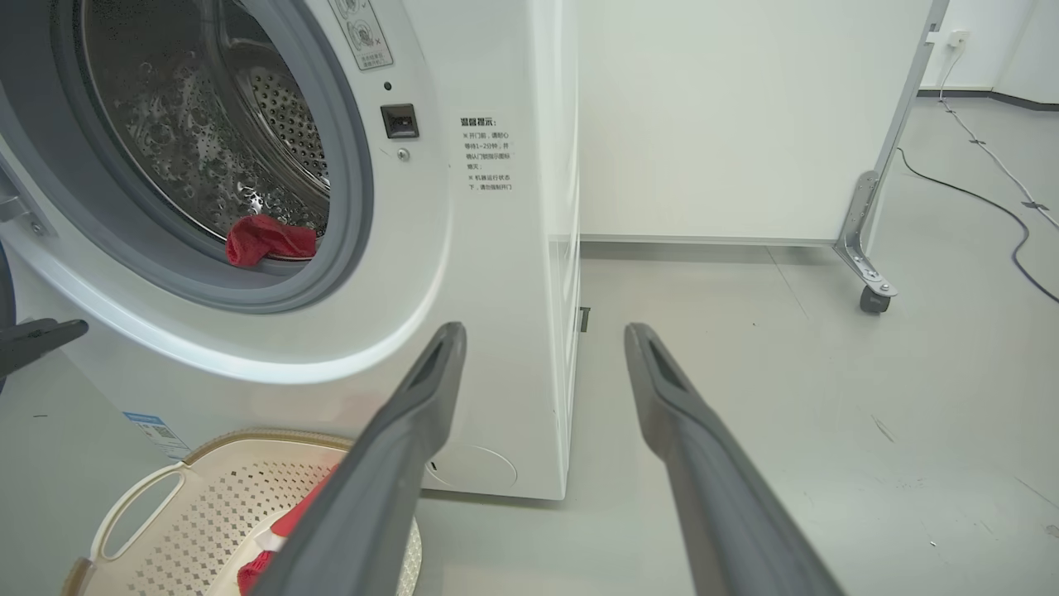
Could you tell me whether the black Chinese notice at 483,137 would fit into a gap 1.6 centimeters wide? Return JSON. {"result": false}
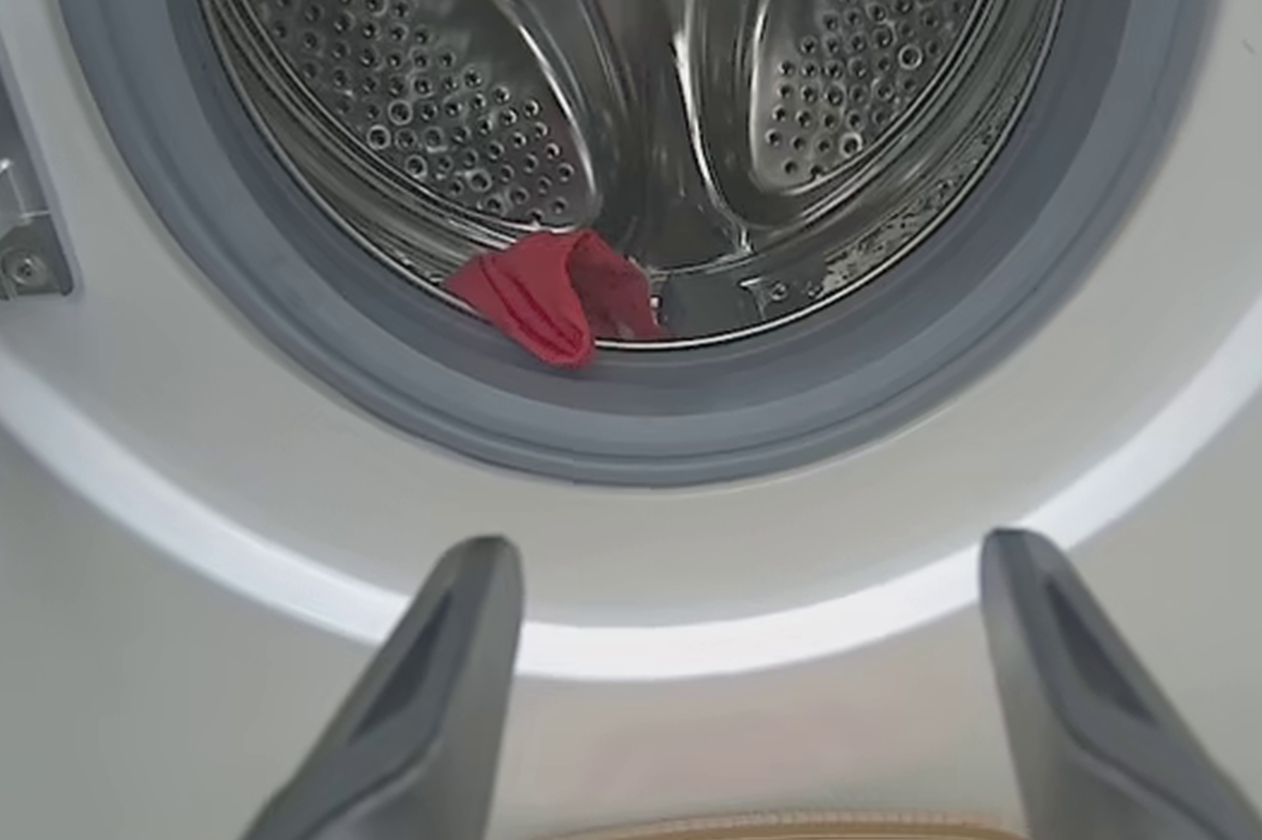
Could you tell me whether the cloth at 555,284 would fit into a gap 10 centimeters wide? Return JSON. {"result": true}
